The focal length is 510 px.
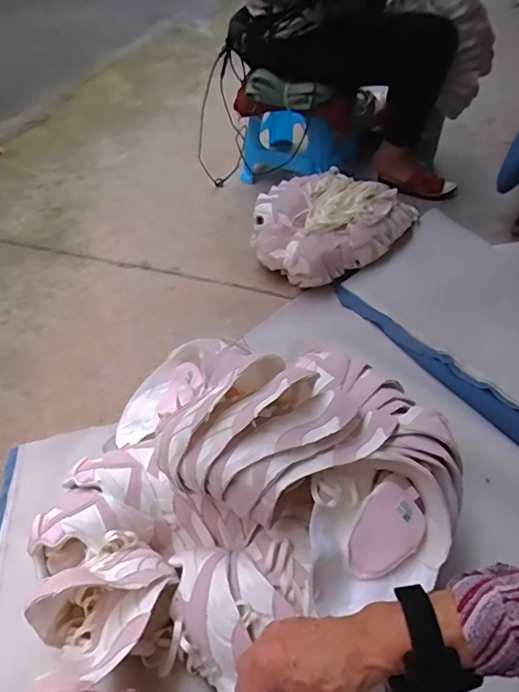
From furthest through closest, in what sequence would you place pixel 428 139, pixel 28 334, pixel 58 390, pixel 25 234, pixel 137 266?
pixel 428 139
pixel 25 234
pixel 137 266
pixel 28 334
pixel 58 390

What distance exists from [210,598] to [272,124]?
169.5 centimetres

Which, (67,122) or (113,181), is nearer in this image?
(113,181)

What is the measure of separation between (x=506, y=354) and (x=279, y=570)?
2.580ft

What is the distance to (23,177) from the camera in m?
1.83

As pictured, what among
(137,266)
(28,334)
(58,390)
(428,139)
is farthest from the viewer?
(428,139)

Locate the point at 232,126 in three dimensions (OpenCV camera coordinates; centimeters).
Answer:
(-8.5, -69.1, 162.0)

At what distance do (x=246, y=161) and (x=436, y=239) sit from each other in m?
0.69

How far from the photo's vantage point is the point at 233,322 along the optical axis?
1.20 meters

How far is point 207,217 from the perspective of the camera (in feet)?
5.26

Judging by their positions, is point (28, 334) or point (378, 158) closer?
point (28, 334)

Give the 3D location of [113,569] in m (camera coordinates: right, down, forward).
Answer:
(-0.184, 0.282, 0.648)

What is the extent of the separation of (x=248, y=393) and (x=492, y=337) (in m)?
0.74

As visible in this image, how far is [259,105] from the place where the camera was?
4.911 feet

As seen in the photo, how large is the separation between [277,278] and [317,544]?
829mm

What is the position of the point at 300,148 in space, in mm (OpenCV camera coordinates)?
(124, -603, 1567)

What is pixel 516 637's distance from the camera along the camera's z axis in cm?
33.0

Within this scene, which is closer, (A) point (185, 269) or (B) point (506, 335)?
(B) point (506, 335)

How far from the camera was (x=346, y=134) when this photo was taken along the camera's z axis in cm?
158.3

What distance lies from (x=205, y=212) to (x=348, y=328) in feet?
2.20

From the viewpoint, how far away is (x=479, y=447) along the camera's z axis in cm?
94.8

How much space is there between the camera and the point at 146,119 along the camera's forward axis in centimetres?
216.7

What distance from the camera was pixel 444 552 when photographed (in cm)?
64.1
